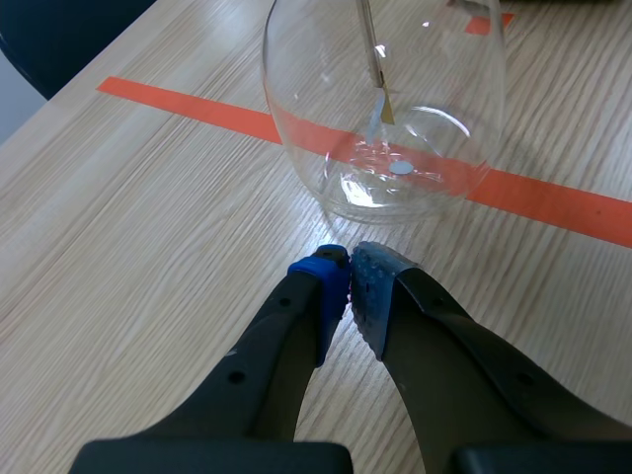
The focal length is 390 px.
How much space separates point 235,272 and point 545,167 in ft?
0.501

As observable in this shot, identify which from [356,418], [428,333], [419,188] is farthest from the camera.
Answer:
[419,188]

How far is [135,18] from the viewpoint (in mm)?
457

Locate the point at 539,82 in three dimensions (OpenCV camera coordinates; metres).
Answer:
(0.112, -0.082, 0.195)

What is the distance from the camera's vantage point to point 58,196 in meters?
0.294

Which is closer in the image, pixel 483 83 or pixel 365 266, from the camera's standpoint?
pixel 365 266

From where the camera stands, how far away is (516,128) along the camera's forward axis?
0.185 meters

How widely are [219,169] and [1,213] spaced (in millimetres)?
204

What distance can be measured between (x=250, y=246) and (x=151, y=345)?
69mm

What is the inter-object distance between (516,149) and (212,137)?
0.188m

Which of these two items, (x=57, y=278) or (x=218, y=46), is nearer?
(x=57, y=278)

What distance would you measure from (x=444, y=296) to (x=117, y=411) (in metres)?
0.164

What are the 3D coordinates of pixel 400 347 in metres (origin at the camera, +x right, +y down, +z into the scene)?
(0.022, 0.027, 0.103)

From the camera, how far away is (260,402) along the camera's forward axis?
63 mm

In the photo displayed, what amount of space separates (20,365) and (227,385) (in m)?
0.217

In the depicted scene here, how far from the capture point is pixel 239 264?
0.655 feet

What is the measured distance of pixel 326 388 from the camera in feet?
0.499

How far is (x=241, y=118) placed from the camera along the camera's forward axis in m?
0.265

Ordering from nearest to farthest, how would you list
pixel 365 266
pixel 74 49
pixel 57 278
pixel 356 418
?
pixel 365 266, pixel 356 418, pixel 57 278, pixel 74 49

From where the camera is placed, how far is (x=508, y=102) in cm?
19.6

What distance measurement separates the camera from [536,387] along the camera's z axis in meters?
0.065

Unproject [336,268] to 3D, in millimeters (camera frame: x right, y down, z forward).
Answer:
(5, 7, 115)

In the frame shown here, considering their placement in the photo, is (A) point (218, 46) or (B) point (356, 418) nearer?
(B) point (356, 418)
